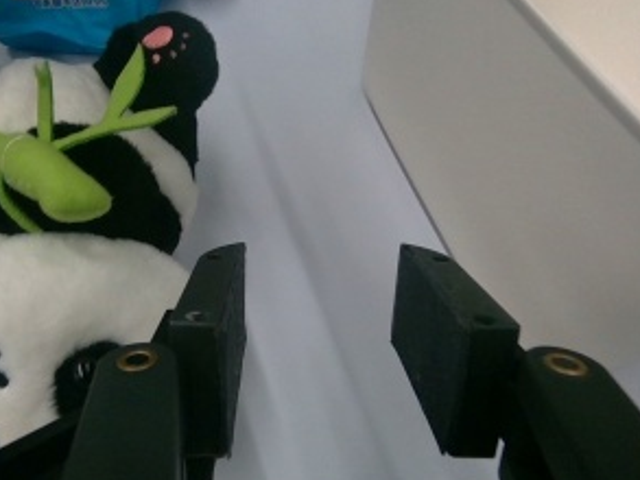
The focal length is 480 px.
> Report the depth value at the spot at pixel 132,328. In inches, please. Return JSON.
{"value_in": 6.2}
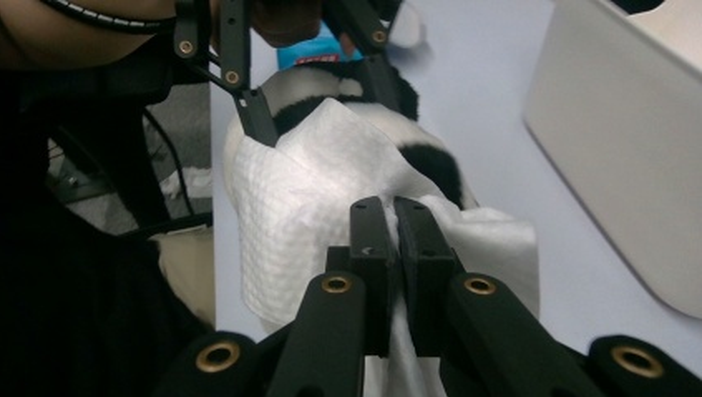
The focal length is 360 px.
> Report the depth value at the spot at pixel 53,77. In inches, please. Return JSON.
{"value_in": 16.7}
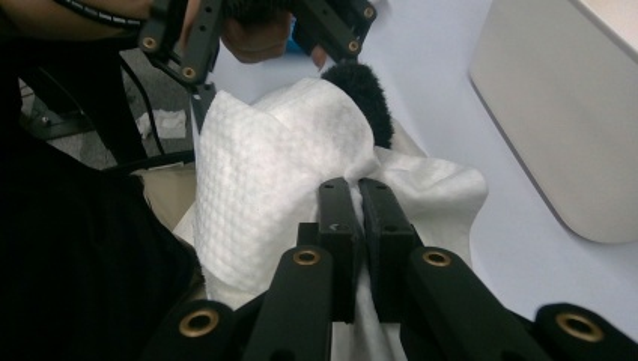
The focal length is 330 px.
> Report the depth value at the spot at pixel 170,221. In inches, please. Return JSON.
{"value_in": 16.6}
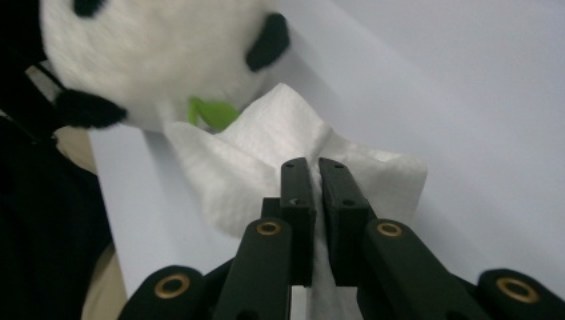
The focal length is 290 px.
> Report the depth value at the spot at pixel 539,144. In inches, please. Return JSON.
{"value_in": 6.3}
